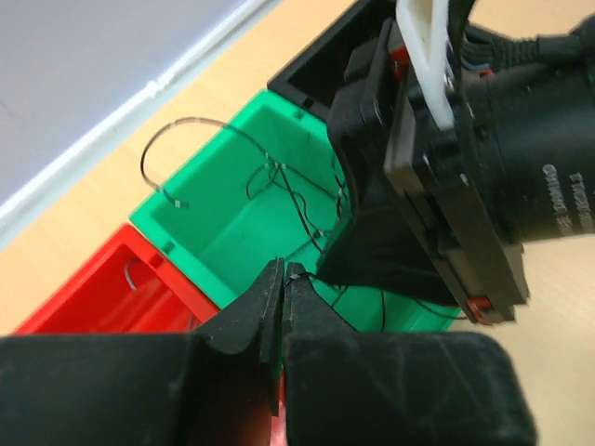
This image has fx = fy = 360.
Prompt: Check the photo: how much farther is pixel 581,291 than pixel 483,206?
Response: 0.148 m.

Prompt: How far into the scene is pixel 17,152, counting from the camera?
Response: 0.321 m.

Prompt: In three-dimensional space, how far apart are pixel 483,206 and pixel 364,199?
Response: 0.042 m.

Prompt: Judge whether pixel 548,423 lies more than 0.49 m away from the camera.
Response: No.

Prompt: Depth reading at pixel 364,199?
Response: 0.124 m.

Prompt: For my depth test, please say which of pixel 4,109 and pixel 249,31 is the farther object.
Response: Pixel 249,31.

